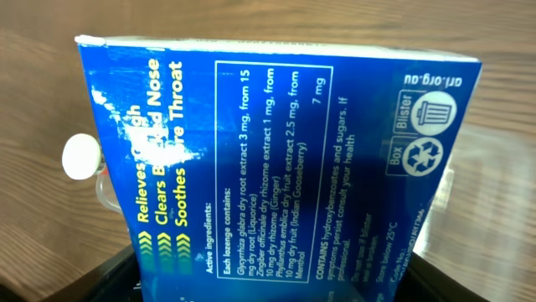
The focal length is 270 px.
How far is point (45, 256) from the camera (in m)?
0.39
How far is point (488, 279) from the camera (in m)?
0.24
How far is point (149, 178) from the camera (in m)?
0.06
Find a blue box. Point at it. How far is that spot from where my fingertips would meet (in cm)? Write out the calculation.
Where the fingertips would meet: pixel (265, 249), depth ≈ 9.5 cm
Blue box: pixel (278, 142), depth ≈ 5.8 cm
Forward = object depth − fingertip depth = 5.8 − 9.5 = -3.7 cm
Right of the fingertips ≈ 0.3 cm
Down from the fingertips ≈ -3.6 cm
Distance = √(forward² + right² + down²) = √((-3.7)² + 0.3² + (-3.6)²) = 5.2 cm
